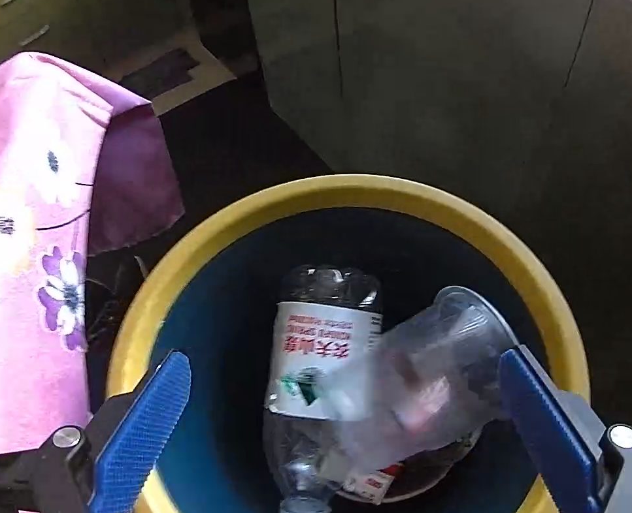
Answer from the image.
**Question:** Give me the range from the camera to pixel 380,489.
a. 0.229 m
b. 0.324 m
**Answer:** a. 0.229 m

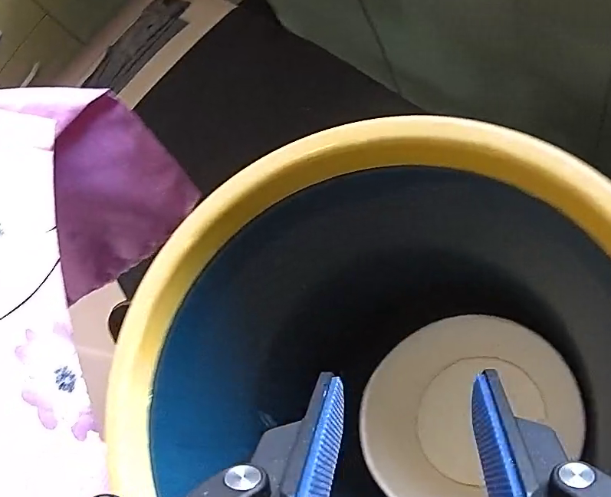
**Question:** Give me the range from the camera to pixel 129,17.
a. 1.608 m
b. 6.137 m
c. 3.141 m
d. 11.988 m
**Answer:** a. 1.608 m

